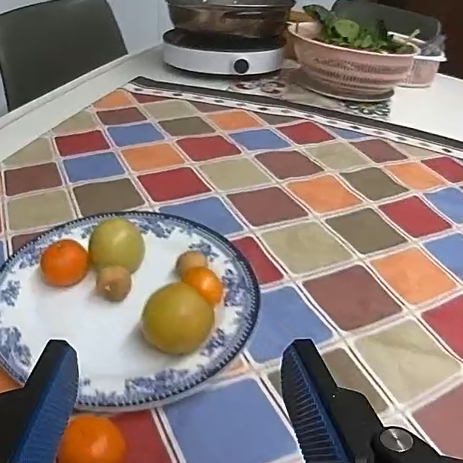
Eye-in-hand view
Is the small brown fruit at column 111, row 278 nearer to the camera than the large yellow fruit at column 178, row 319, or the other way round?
The large yellow fruit, by the look of it.
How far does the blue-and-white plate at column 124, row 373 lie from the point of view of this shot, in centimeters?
Close to 30.4 cm.
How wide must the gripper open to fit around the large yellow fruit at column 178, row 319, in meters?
0.047 m wide.
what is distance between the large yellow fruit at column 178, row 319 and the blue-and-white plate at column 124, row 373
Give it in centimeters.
Looks like 5.4 cm.
